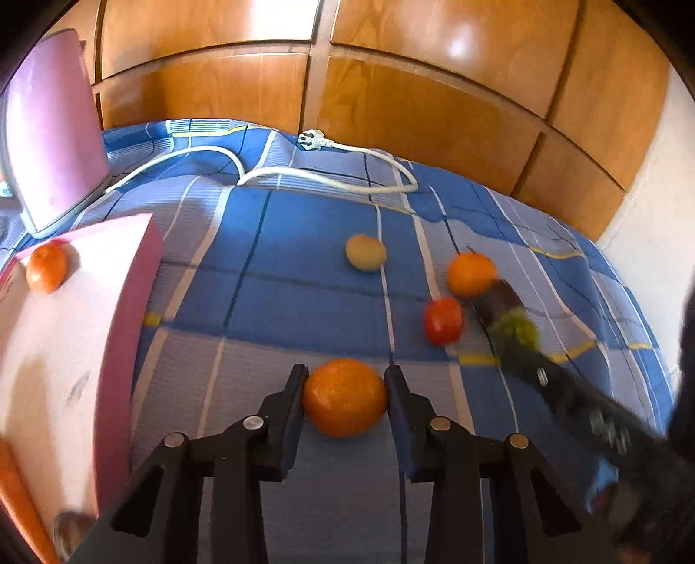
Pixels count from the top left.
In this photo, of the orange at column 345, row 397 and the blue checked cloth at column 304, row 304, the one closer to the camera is the orange.
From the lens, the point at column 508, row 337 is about 0.145 m away.
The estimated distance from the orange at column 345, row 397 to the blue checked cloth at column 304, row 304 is 0.077 m.
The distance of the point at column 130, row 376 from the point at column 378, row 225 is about 0.210 m.
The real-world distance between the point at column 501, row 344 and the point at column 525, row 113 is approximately 0.411 m.
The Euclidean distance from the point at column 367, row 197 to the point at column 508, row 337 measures 0.183 m.
